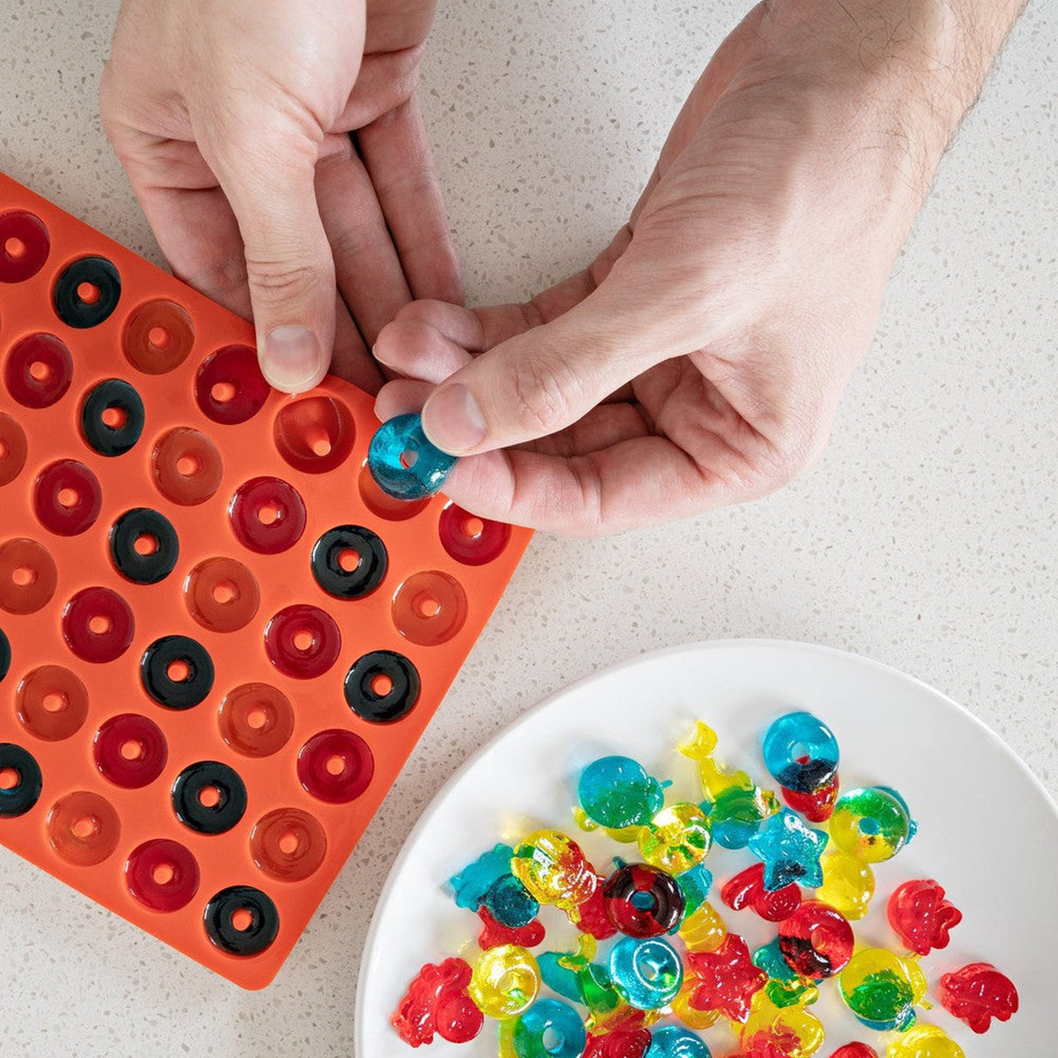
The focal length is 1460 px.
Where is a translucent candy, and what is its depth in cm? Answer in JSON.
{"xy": [883, 988], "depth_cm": 37.2}
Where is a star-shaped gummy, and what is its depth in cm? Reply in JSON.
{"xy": [789, 851], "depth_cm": 37.0}
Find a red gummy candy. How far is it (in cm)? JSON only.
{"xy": [436, 1005], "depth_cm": 36.4}
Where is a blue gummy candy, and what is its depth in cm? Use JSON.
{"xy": [619, 792], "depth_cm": 36.5}
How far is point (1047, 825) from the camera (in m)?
0.379
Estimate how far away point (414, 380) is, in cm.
35.3
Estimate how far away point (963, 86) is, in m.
0.347
